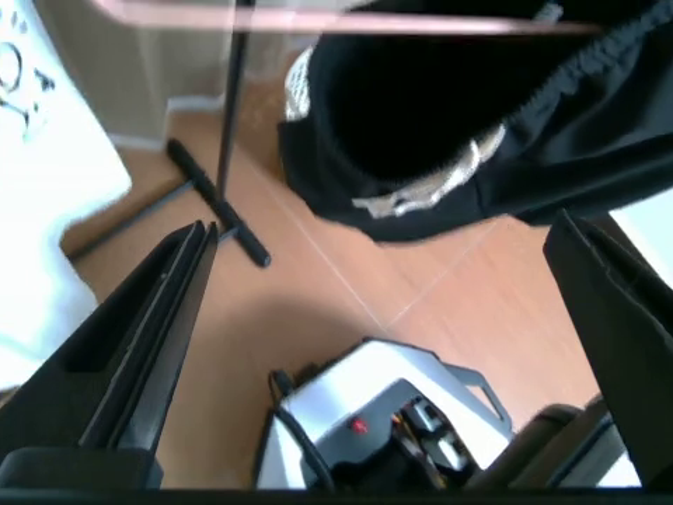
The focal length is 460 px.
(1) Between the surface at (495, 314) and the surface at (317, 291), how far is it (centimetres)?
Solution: 55.2
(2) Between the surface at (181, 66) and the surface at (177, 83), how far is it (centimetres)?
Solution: 7.0
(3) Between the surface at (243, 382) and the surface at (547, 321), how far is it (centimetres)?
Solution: 93.5
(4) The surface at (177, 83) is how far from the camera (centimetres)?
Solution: 116.1
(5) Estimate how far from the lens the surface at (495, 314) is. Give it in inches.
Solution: 53.6
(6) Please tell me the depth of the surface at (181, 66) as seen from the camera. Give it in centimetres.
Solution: 110.1
